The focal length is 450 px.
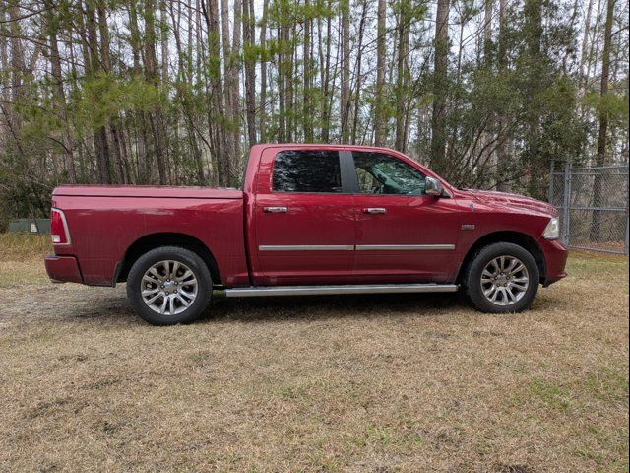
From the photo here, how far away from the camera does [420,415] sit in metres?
2.74

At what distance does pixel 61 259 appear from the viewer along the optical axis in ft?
14.2

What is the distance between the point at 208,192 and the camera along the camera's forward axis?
179 inches

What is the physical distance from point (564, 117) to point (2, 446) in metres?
11.3

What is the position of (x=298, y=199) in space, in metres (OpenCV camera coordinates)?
(-0.17, -0.38, 4.62)

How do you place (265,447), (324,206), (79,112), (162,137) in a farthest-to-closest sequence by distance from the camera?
1. (162,137)
2. (79,112)
3. (324,206)
4. (265,447)

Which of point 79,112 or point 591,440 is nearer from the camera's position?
point 591,440

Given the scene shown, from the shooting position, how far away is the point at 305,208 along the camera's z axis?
4609 mm

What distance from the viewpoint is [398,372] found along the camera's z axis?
3328 mm

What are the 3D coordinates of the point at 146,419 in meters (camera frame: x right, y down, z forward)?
(-1.03, 1.11, 2.74)

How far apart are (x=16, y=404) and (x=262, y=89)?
44.4 feet

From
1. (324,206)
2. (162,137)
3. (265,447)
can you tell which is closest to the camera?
(265,447)

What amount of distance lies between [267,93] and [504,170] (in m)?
6.60

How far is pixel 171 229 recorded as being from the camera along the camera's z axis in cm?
449

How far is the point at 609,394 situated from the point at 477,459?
124 centimetres

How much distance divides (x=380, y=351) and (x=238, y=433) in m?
1.56

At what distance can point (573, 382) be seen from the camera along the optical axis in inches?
123

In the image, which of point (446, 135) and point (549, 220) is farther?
point (446, 135)

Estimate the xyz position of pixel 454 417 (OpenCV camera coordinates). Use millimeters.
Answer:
(839, 1088, 2715)

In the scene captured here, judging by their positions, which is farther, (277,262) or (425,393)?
(277,262)

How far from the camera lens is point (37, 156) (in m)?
14.3

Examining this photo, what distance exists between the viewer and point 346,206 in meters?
4.68

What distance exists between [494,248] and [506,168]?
7.05 metres
